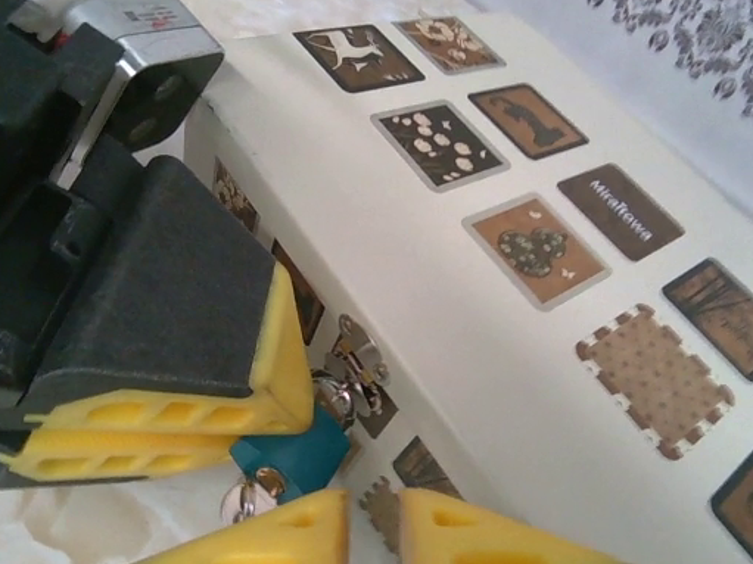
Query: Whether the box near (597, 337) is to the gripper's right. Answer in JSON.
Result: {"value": true}
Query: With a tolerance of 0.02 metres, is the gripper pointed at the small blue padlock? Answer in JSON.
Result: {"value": false}
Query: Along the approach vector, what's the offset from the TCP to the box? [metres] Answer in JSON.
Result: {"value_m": 0.077}
